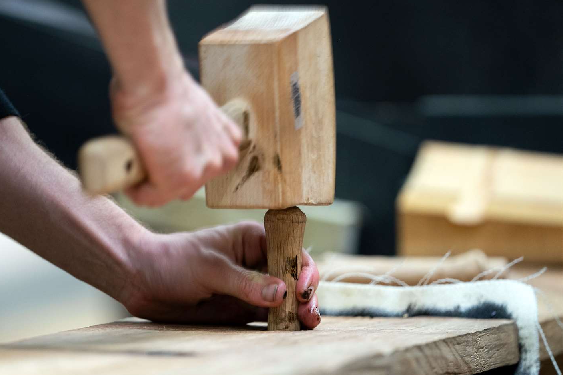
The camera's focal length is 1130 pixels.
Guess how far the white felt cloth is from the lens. Its depth is about 106.7 centimeters.
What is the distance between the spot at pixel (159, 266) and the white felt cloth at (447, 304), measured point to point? Looks like 27.4 centimeters.
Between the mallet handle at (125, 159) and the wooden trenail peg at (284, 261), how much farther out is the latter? My estimate is 19.2 centimeters.
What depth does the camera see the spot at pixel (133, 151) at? I'd estimate 80.2 centimeters.
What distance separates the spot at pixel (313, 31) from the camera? 95.3 centimeters or so.
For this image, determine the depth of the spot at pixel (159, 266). Estimated at 103.5 centimeters.
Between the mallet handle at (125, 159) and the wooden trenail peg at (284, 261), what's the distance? It's about 24.1 centimeters.
